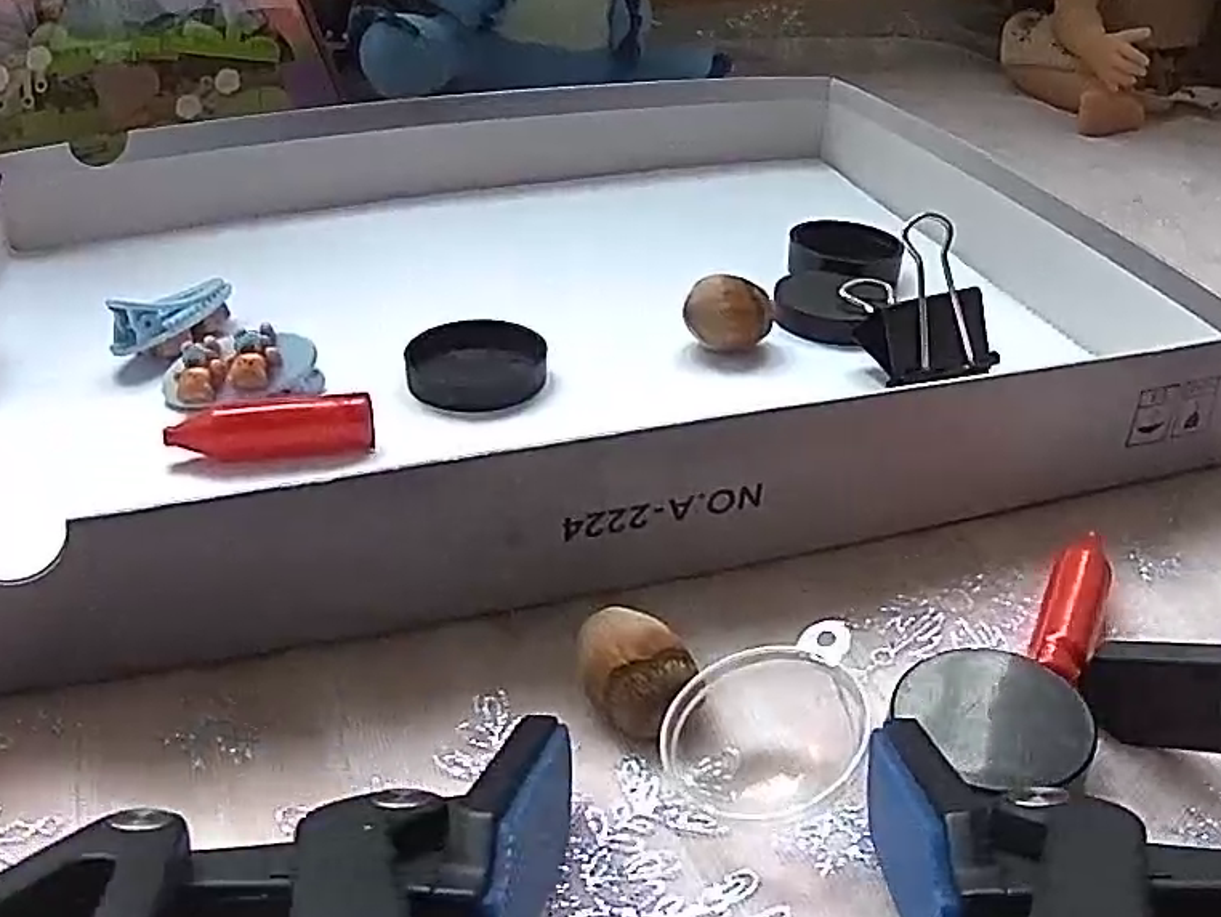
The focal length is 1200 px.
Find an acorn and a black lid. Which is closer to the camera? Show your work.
Acorn: at (633, 674), depth: about 18.1 cm
Black lid: at (476, 364), depth: about 27.0 cm
Comparison: 18.1 < 27.0
Closer: acorn
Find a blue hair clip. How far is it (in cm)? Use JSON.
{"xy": [169, 316], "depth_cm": 27.2}
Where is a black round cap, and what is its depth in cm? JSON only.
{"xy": [997, 722], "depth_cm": 17.1}
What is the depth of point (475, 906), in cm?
9.6
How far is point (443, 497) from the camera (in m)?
0.19
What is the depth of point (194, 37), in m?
0.41
